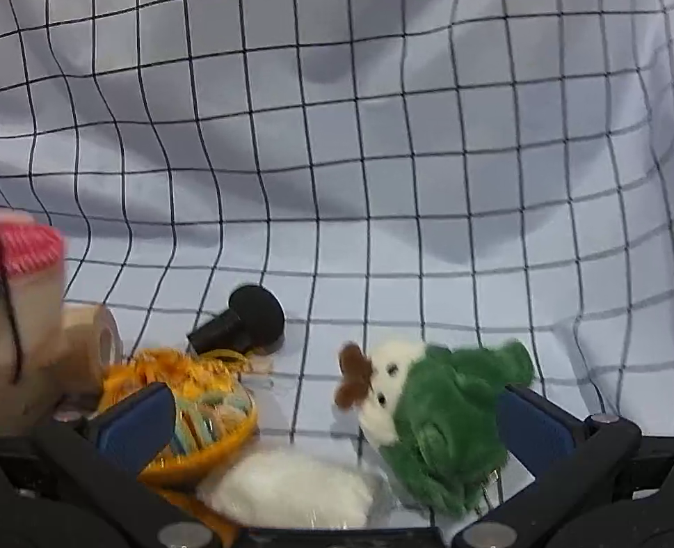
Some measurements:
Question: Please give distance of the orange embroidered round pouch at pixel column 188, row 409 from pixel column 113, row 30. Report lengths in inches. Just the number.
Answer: 9.8

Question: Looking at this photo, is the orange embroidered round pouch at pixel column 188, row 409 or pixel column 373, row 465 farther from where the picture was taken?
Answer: pixel column 373, row 465

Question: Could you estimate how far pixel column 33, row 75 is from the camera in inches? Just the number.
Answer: 12.3

